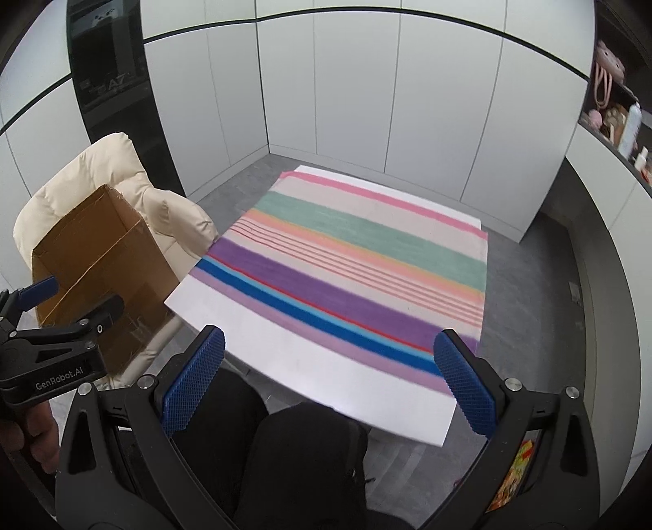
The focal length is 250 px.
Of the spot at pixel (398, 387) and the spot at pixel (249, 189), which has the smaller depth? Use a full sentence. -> Between the spot at pixel (398, 387) and the spot at pixel (249, 189), the one that comes first in depth is the spot at pixel (398, 387).
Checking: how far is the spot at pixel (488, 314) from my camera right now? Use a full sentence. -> The image puts the spot at pixel (488, 314) at a depth of 88.3 cm.
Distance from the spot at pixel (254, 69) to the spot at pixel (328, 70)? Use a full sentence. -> The estimated distance from the spot at pixel (254, 69) to the spot at pixel (328, 70) is 52.5 cm.
